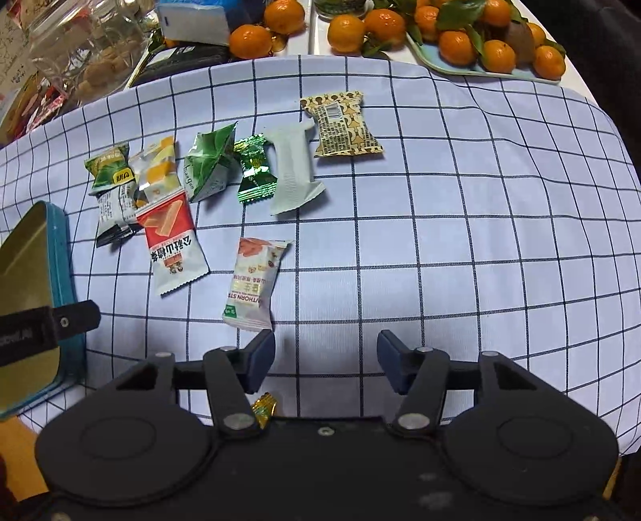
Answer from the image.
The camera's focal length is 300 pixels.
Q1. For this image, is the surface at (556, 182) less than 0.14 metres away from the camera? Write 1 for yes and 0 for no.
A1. 0

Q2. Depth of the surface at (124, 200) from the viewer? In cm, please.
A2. around 20.8 centimetres

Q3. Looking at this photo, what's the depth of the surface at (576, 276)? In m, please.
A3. around 0.183 metres

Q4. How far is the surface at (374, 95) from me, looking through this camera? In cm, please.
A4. around 23.5 centimetres

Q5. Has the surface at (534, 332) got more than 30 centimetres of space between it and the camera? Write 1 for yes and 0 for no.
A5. 0

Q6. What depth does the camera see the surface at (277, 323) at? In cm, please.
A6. around 19.6 centimetres

